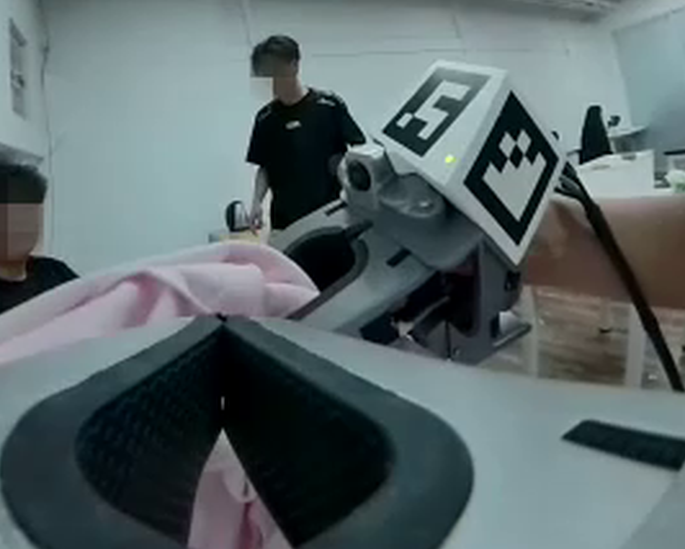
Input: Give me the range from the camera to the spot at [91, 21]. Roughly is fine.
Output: The spot at [91, 21] sits about 2.1 m away.
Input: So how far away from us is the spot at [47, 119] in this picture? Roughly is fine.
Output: Depth: 2.1 m.
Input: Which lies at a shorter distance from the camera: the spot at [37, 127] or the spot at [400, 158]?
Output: Should be the spot at [400, 158].
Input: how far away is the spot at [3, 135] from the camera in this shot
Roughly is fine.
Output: The camera is 1.3 m from the spot at [3, 135].
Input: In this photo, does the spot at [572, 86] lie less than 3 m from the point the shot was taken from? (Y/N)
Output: N
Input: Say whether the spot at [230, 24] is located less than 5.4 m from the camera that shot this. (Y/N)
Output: Y
